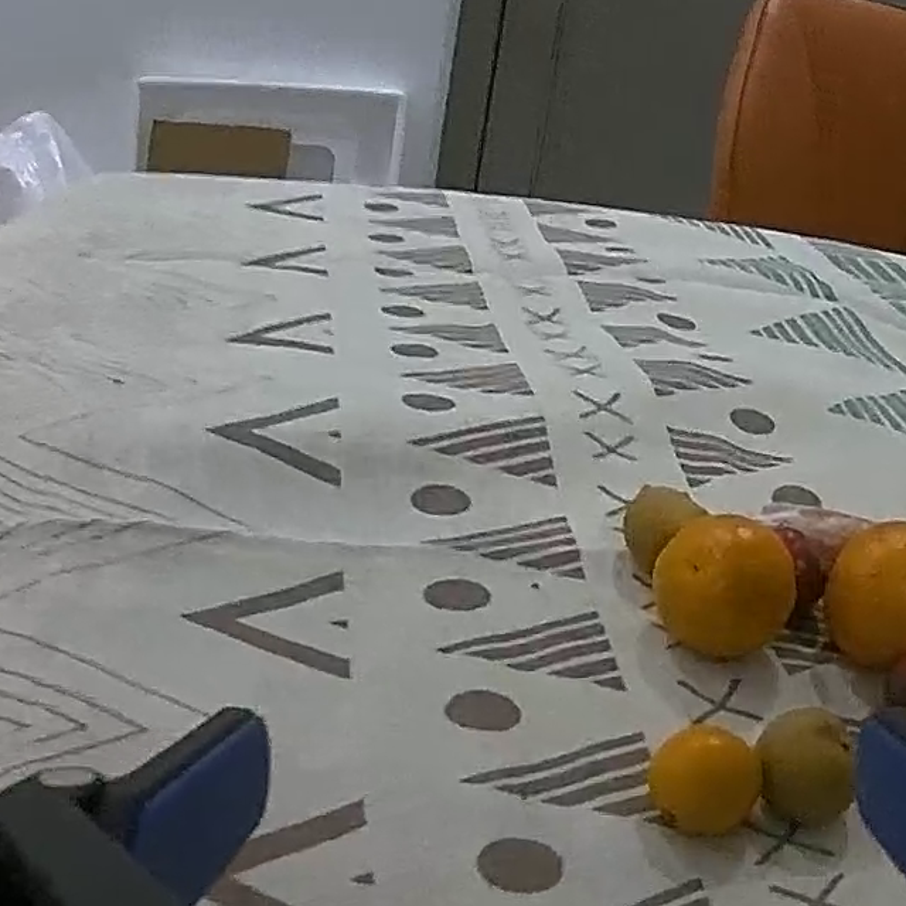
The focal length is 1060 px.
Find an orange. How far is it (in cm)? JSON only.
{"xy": [888, 603], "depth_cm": 28.0}
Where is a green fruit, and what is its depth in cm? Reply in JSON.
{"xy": [801, 750], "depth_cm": 23.4}
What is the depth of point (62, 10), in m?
1.53
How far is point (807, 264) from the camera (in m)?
0.60
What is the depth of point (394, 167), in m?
1.75
